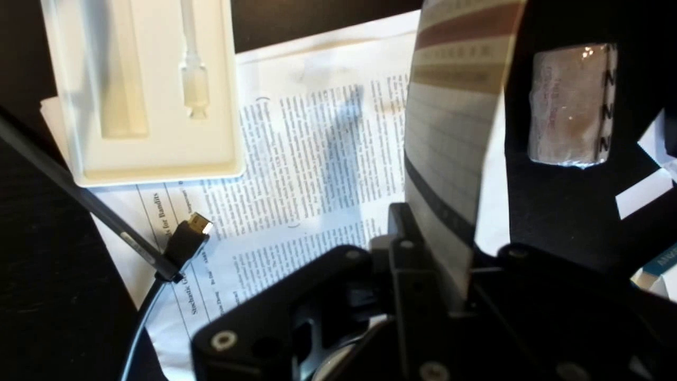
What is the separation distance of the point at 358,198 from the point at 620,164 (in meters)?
0.234

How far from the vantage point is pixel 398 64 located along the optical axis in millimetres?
266

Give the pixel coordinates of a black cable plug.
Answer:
[184,243]

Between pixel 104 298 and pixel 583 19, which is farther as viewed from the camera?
pixel 583 19

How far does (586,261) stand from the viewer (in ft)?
1.151

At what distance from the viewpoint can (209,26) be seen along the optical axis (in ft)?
0.751

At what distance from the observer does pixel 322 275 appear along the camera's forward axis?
4.31 inches

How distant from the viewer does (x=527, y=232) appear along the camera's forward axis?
1.077ft

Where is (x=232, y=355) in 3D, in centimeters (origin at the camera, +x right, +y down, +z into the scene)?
(-2.3, 3.4, 8.1)

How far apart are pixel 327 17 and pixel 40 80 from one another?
0.170m

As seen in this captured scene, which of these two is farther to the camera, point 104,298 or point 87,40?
point 104,298

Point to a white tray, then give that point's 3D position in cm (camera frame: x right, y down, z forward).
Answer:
(158, 159), at (-11.1, -2.0, 23.7)

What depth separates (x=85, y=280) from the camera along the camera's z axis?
25.2cm

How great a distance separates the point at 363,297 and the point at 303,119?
16.3 cm

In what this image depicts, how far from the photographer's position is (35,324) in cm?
25.3

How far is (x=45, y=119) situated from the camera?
0.737 feet

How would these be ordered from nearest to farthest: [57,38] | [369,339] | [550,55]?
[369,339], [57,38], [550,55]

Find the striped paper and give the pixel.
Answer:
[449, 121]

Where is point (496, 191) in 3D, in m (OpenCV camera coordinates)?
(0.125, -0.001, 0.310)

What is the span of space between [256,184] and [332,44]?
105 millimetres
